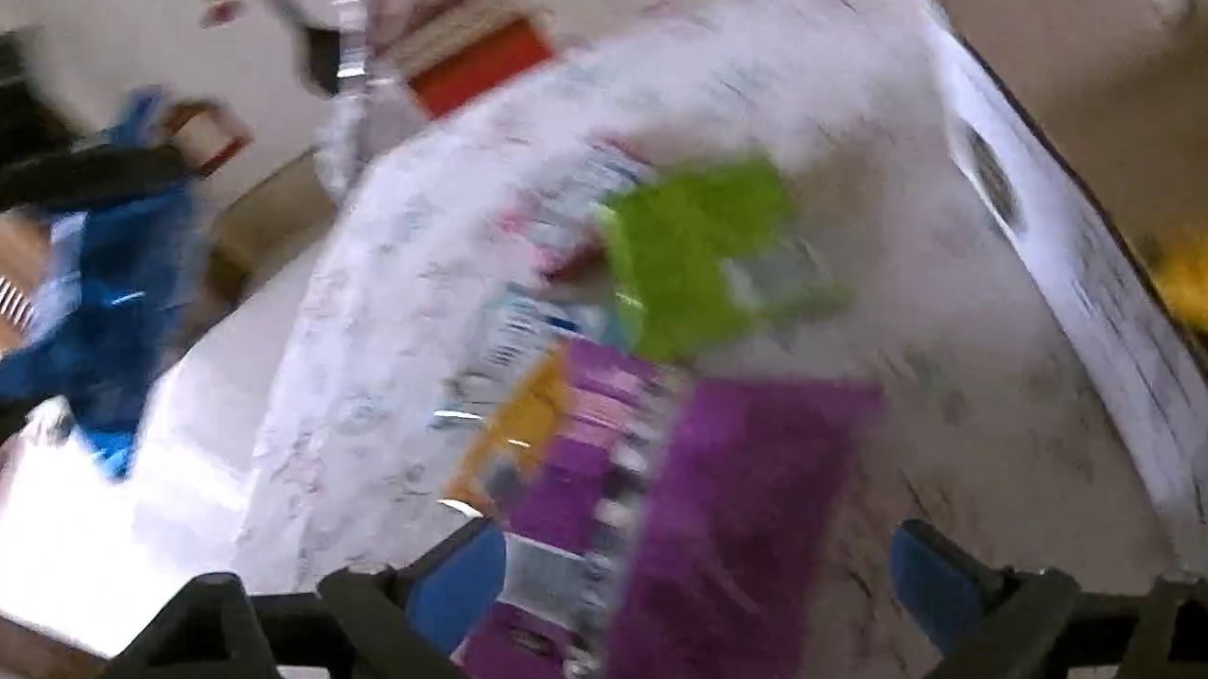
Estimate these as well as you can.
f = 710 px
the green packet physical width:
0.063 metres
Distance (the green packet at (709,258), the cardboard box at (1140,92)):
0.172 metres
